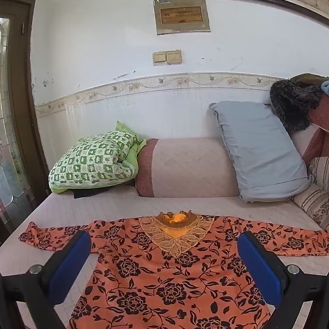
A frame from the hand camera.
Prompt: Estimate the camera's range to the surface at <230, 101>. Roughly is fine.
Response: ~90 centimeters

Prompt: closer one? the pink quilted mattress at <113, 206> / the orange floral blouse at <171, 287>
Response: the orange floral blouse

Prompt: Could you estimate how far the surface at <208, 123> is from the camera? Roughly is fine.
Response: ~103 centimeters

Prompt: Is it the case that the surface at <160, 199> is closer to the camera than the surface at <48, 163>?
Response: yes

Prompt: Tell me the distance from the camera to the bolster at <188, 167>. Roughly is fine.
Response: ~83 centimeters

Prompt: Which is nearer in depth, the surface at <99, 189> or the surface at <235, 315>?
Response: the surface at <235, 315>

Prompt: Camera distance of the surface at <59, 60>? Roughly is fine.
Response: ~99 centimeters

